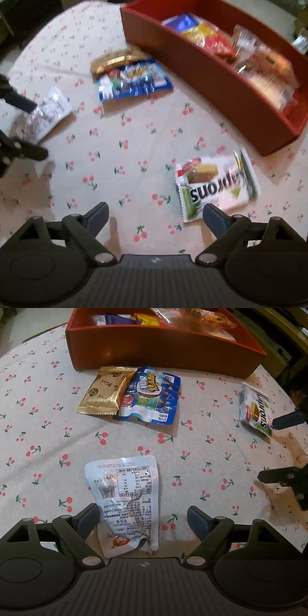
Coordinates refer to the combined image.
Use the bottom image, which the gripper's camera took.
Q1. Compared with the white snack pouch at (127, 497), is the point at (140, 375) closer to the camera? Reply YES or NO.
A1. NO

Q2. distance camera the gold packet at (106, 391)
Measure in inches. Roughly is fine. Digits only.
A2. 7

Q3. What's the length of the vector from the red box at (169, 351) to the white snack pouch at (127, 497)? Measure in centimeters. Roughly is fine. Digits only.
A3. 18

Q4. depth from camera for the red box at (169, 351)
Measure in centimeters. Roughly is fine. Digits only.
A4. 20

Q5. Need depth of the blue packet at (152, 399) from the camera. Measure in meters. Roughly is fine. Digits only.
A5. 0.19

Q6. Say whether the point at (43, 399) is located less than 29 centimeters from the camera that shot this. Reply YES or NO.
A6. YES

